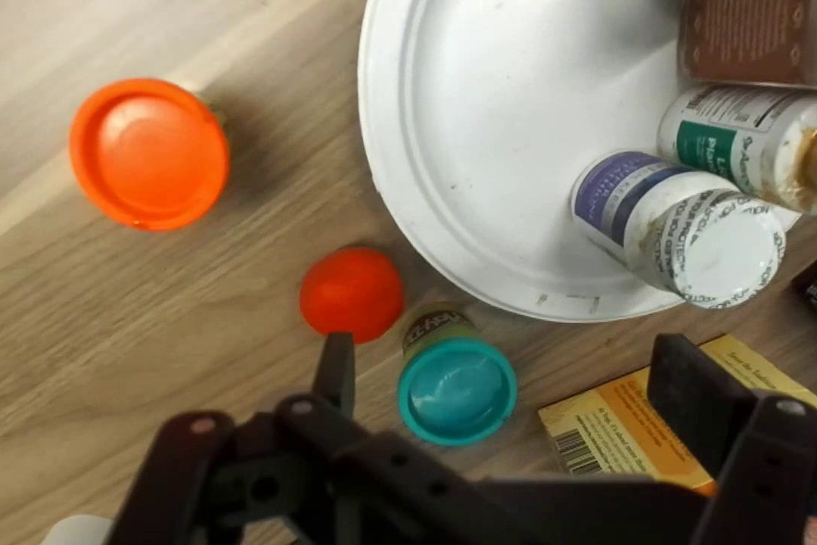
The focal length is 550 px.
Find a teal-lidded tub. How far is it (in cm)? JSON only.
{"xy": [457, 389], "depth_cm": 23.4}
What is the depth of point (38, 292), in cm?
25.6
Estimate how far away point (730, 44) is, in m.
0.198
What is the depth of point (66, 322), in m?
0.262
